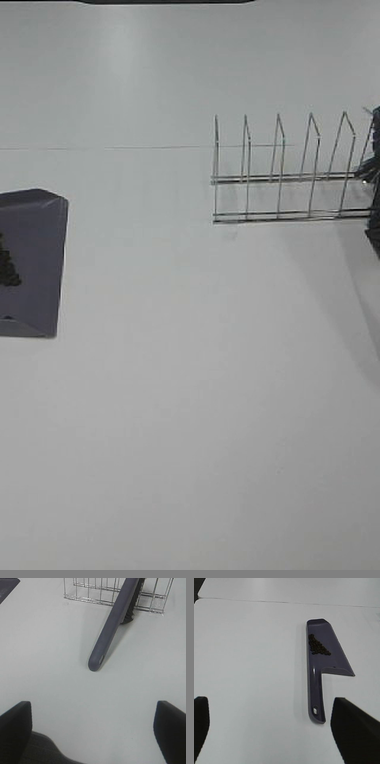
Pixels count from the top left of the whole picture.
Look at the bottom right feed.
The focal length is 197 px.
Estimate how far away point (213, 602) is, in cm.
63.1
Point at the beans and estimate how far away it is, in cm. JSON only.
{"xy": [317, 646], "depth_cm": 51.5}
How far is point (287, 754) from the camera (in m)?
0.35
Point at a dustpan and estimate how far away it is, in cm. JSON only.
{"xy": [317, 687], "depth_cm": 42.8}
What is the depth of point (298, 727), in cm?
38.0
